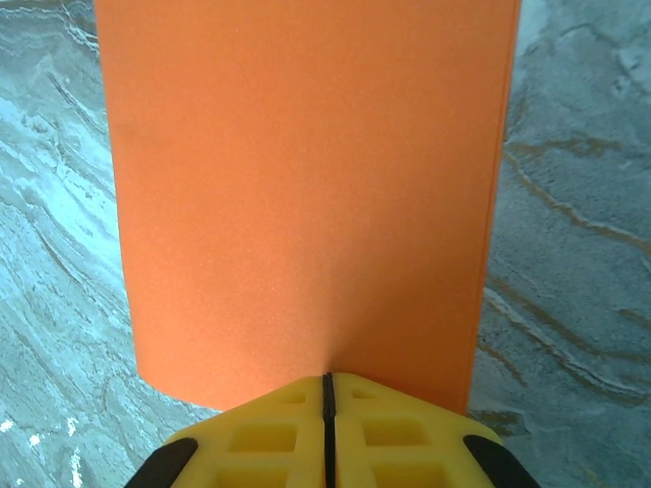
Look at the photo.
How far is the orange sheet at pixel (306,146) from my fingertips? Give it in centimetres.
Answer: 5.7
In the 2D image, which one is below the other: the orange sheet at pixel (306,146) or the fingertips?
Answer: the fingertips
